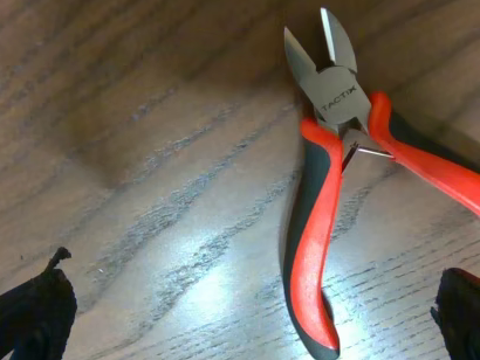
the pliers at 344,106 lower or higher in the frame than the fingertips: higher
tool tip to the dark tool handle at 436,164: 61 mm
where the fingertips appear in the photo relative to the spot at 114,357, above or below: above
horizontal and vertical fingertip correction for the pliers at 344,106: 25 mm right, 42 mm up
